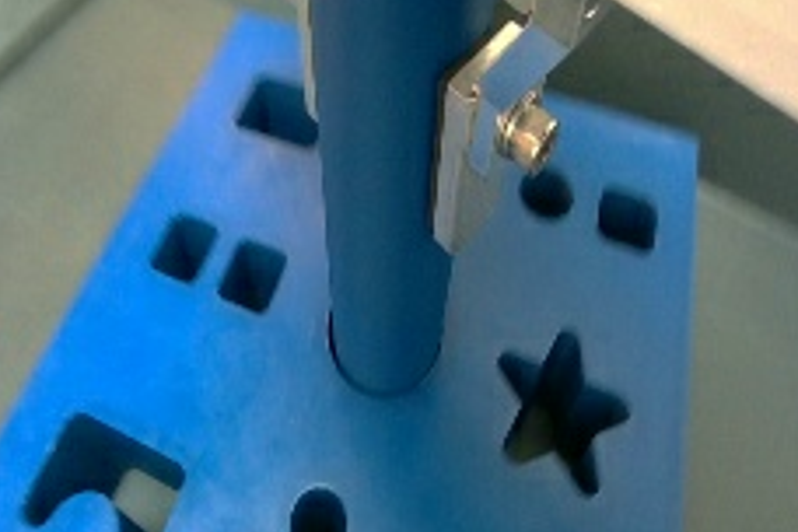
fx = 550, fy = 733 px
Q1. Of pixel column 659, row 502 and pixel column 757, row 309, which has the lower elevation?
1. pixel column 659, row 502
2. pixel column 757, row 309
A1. 2. pixel column 757, row 309

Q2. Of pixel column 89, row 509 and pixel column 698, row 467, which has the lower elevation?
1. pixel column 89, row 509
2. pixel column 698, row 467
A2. 2. pixel column 698, row 467

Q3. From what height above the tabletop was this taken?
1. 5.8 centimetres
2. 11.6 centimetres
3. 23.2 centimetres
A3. 3. 23.2 centimetres

